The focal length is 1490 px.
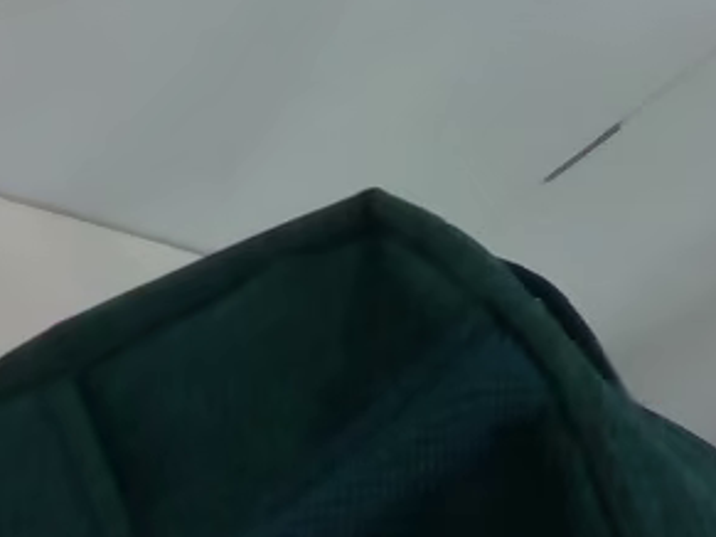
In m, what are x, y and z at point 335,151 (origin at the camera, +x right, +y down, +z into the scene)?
(-0.009, -0.045, 0.580)

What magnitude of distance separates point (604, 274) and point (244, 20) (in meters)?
0.382

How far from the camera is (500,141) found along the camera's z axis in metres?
0.630

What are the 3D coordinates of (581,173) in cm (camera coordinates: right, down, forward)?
(10.3, -4.4, 69.1)

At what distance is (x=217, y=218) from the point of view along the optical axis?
0.584 m

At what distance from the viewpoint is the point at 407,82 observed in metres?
0.557

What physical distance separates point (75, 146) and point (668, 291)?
0.471m

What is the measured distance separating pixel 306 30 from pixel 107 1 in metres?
0.081

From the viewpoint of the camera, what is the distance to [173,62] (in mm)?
486

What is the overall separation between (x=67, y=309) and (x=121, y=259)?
0.050 metres

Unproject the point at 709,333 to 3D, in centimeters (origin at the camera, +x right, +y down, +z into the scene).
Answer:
(22.9, 4.2, 98.5)

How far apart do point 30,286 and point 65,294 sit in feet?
0.055

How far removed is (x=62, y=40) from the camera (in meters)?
0.453

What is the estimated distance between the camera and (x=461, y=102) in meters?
0.587

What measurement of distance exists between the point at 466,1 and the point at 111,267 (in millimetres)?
161

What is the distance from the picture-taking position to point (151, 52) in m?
0.477

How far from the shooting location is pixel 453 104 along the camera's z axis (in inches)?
23.10

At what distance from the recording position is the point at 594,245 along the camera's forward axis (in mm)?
773
